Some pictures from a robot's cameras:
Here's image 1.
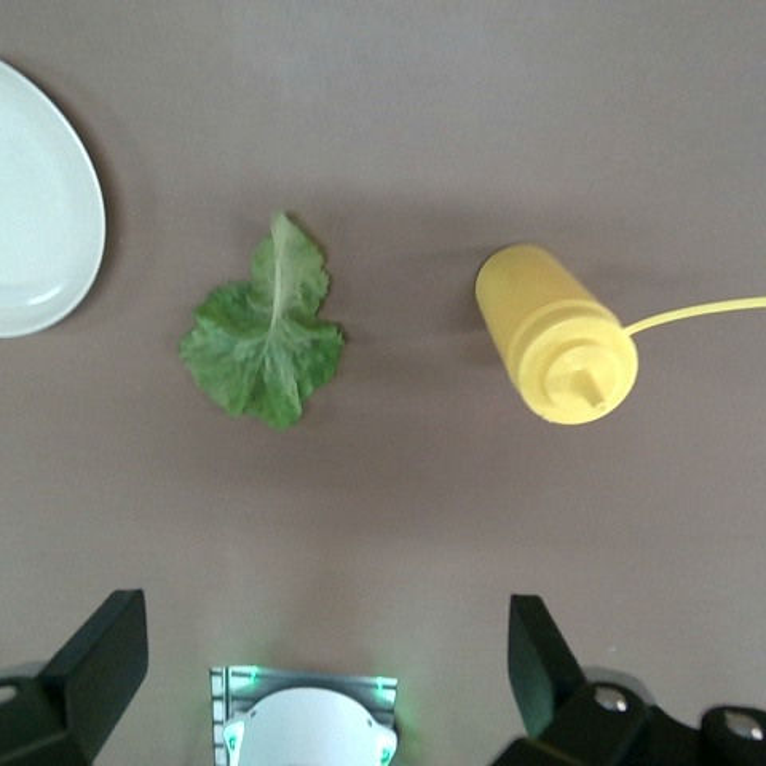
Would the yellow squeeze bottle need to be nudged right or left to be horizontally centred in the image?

left

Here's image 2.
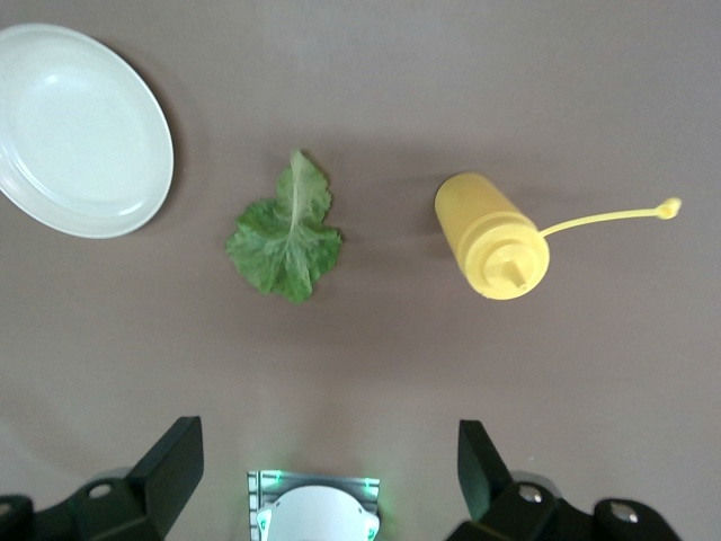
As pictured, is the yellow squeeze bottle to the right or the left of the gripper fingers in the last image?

right

